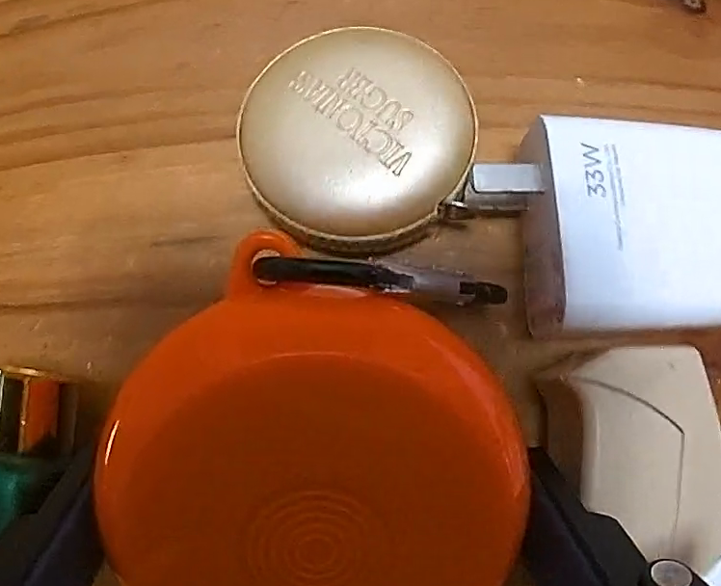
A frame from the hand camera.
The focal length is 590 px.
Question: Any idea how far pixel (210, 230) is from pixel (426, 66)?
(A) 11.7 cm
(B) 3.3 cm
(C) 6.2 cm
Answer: (C)

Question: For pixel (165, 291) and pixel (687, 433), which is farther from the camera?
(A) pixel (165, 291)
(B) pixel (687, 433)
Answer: (A)

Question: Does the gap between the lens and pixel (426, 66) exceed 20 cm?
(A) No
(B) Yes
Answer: (A)

